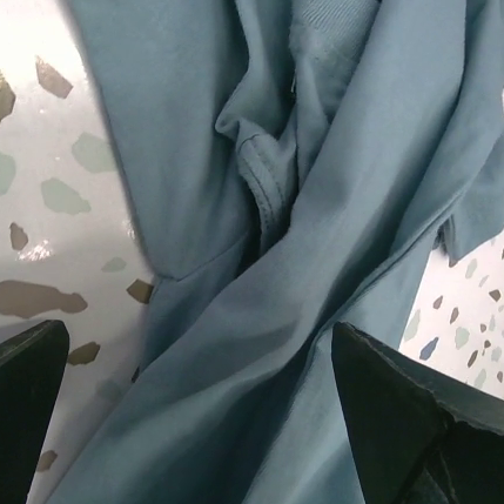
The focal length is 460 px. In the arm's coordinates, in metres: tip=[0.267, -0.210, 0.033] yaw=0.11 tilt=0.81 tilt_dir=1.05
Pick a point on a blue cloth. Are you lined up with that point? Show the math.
Blue cloth: pixel (309, 264)
Spot straight below the gripper: (164, 309)
Error right in the image ≈ 0.036 m
Error up in the image ≈ 0.019 m
Image right, in the arm's axes = (cos(yaw), sin(yaw)) = (cos(0.11), sin(0.11)) = (0.994, 0.110)
Image up, in the arm's axes = (-sin(yaw), cos(yaw)) = (-0.110, 0.994)
Move = error right × image right + error up × image up = 0.036 × (0.994, 0.110) + 0.019 × (-0.110, 0.994) = (0.034, 0.023) m
Target = tip + move = (0.267, -0.210) + (0.034, 0.023) = (0.301, -0.187) m
Distance to move = √(0.034² + 0.023²) = 0.041 m
Lined up (within 0.02 m)? 0.041 ≥ 0.02, so no
